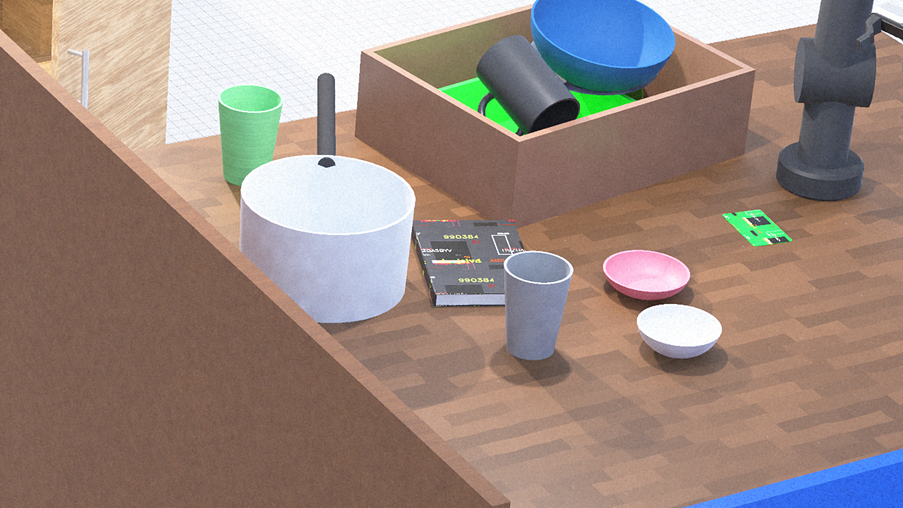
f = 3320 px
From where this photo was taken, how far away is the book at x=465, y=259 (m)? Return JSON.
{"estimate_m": 3.90}
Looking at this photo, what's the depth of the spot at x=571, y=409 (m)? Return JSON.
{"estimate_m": 3.65}
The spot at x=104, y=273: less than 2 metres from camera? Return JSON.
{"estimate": false}
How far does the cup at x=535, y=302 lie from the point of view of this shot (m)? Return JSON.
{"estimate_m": 3.69}
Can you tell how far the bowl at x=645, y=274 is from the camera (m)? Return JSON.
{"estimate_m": 3.93}
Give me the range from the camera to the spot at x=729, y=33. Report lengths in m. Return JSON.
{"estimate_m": 6.86}
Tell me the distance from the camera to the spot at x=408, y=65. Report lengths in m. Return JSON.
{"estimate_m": 4.20}
